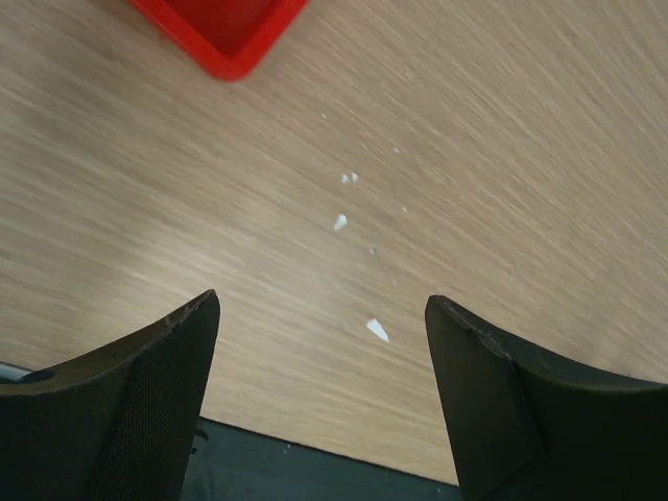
**Question:** How far is the spot at pixel (479, 135) located from the spot at pixel (456, 49)?
(a) 6 inches
(b) 3 inches
**Answer:** b

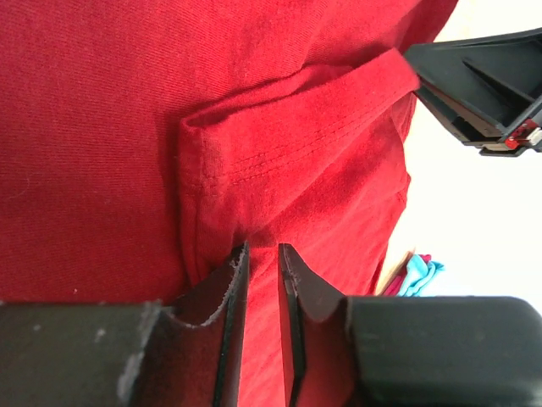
**Question:** How far is the spot at pixel (508, 376) located from the spot at pixel (108, 248)?
(a) 2 inches
(b) 4 inches
**Answer:** b

